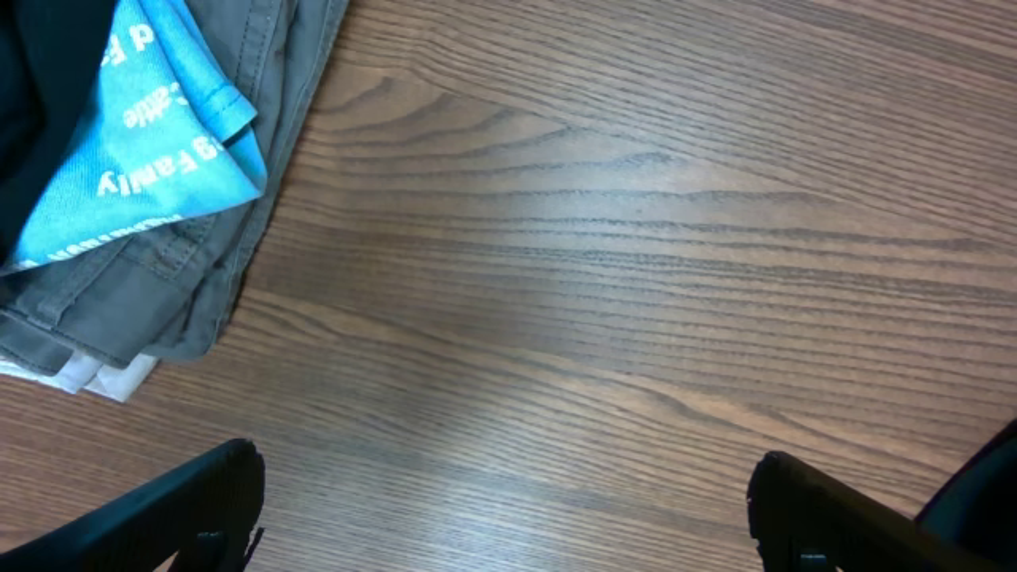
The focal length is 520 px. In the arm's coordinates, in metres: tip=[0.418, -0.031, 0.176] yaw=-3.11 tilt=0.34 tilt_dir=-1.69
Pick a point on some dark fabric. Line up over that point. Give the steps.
Dark fabric: at (58, 29)
Where the gripper would land: (490, 309)
Offset right in the image ≈ -0.142 m
Offset up in the image ≈ 0.107 m
Image right, in the arm's axes = (cos(yaw), sin(yaw)) = (cos(-3.11), sin(-3.11)) = (-1.000, -0.032)
Image up, in the arm's axes = (-sin(yaw), cos(yaw)) = (0.032, -1.000)
Move = offset right × image right + offset up × image up = -0.142 × (-1.000, -0.032) + 0.107 × (0.032, -1.000) = (0.145, -0.102) m
Goal = tip + move = (0.418, -0.031) + (0.145, -0.102) = (0.563, -0.133) m
Distance to move = √(0.145² + (-0.102)²) = 0.177 m
Lined up before the move (within 0.02 m)? 0.177 ≥ 0.02, so no
